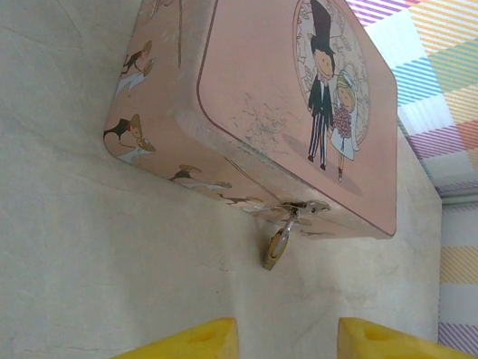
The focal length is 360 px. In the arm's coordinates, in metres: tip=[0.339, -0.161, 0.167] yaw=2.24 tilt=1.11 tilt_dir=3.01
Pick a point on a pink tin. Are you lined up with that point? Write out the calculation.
Pink tin: pixel (262, 101)
Where the gripper would land, going straight down: (43, 311)
Offset right in the picture: about 0.058 m
Offset up in the picture: about 0.110 m
Picture right, in the arm's axes = (cos(yaw), sin(yaw)) = (cos(2.24), sin(2.24)) = (-0.620, 0.784)
Picture up, in the arm's axes = (-sin(yaw), cos(yaw)) = (-0.784, -0.620)
Move = offset right * picture right + offset up * picture up = 0.058 * (-0.620, 0.784) + 0.110 * (-0.784, -0.620) = (-0.122, -0.023) m
New position = tip + move = (0.339, -0.161) + (-0.122, -0.023) = (0.217, -0.184) m
Distance to move = sqrt((-0.122)^2 + (-0.023)^2) = 0.124 m
Lined up (within 0.02 m)? 0.124 >= 0.02, so no
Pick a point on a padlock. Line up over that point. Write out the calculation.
Padlock: pixel (275, 247)
Where the gripper would land, going straight down: (43, 311)
Offset right in the picture: about 0.153 m
Offset up in the picture: about 0.042 m
Picture right, in the arm's axes = (cos(yaw), sin(yaw)) = (cos(2.24), sin(2.24)) = (-0.620, 0.784)
Picture up, in the arm's axes = (-sin(yaw), cos(yaw)) = (-0.784, -0.620)
Move = offset right * picture right + offset up * picture up = 0.153 * (-0.620, 0.784) + 0.042 * (-0.784, -0.620) = (-0.128, 0.094) m
New position = tip + move = (0.339, -0.161) + (-0.128, 0.094) = (0.211, -0.067) m
Distance to move = sqrt((-0.128)^2 + 0.094^2) = 0.159 m
Lined up to begin with (within 0.02 m)? 0.159 >= 0.02, so no
